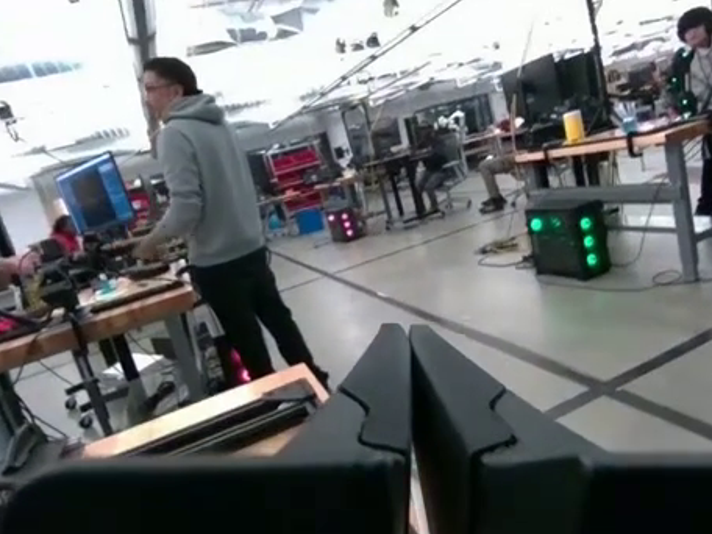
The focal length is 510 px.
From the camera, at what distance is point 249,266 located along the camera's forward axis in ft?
6.919

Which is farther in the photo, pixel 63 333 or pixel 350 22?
pixel 350 22

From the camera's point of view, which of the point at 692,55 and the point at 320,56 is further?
the point at 320,56

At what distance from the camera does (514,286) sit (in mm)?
3375

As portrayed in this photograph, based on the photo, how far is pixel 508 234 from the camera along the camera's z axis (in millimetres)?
4732

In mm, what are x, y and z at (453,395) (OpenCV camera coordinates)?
(14, 19, 73)

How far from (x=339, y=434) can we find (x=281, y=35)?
6.074 m

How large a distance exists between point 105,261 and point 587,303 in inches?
99.17

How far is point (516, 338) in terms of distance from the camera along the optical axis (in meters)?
2.616

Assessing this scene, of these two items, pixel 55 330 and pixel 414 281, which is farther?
pixel 414 281

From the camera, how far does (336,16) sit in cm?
556.6

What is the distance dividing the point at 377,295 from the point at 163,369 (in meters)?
1.702

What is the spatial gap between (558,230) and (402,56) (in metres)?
3.371

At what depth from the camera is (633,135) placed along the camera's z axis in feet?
8.967

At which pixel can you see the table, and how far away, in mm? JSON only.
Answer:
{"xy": [135, 314], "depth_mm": 1705}

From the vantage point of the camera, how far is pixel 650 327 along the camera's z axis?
232.9 cm

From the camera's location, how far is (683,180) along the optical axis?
2600mm

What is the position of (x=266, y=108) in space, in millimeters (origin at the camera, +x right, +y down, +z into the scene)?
(-1011, -1792, 5695)
